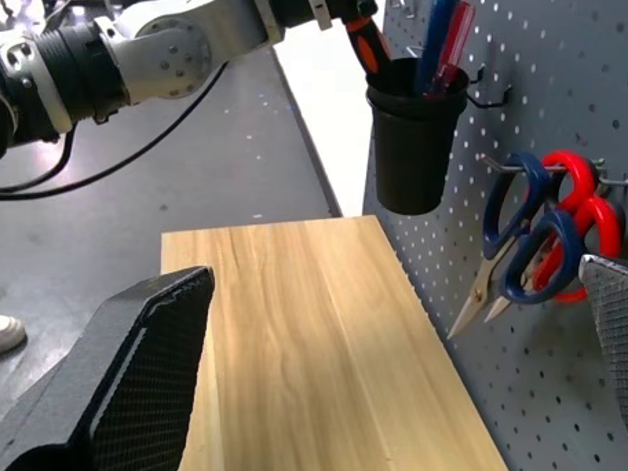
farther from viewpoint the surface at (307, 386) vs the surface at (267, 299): The surface at (267, 299).
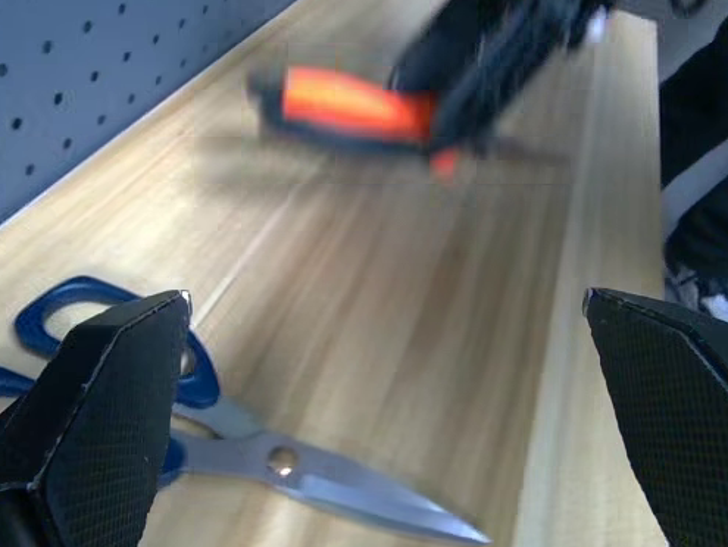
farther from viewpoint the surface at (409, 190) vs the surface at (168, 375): The surface at (409, 190).
